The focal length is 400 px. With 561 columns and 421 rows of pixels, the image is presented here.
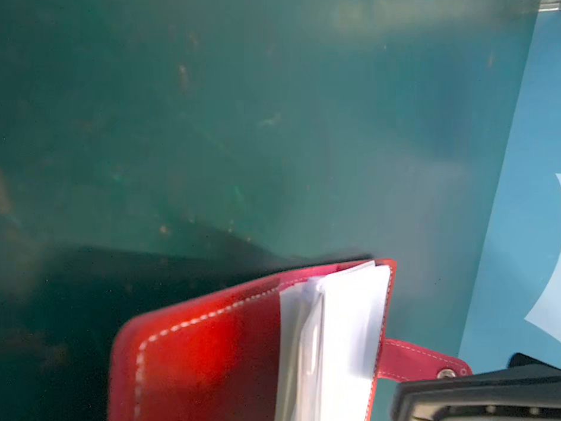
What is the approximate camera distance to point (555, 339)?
52.9 centimetres

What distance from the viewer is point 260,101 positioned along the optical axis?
9.6cm

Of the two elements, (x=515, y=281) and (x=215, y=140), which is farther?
(x=515, y=281)

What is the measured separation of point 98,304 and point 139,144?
27 mm

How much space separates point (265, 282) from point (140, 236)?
3.8 centimetres

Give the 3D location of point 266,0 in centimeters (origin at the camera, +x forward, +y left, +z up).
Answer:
(9.2, 0.3, 4.3)

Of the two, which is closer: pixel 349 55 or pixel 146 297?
pixel 146 297

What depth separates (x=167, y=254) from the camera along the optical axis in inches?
3.17

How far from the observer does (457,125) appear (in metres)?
0.276

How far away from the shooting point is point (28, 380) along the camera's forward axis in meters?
0.061

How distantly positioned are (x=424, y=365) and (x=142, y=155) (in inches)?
6.48

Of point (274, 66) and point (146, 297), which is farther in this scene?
point (274, 66)

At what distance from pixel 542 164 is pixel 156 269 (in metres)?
0.634

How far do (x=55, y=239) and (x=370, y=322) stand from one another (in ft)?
0.449

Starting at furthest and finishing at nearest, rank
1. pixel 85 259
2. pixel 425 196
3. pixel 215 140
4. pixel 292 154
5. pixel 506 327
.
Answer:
pixel 506 327
pixel 425 196
pixel 292 154
pixel 215 140
pixel 85 259

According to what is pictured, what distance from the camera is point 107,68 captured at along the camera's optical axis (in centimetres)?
6.5

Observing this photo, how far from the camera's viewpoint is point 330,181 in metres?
0.133

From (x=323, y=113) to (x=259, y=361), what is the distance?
0.228ft

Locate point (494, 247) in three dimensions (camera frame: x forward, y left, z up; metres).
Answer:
(0.574, -0.316, -0.054)

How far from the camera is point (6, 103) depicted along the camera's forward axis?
54 millimetres

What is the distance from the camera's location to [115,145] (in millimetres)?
68

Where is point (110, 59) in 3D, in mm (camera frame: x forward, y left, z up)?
(65, 26, 22)

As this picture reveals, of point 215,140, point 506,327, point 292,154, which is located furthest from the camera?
point 506,327
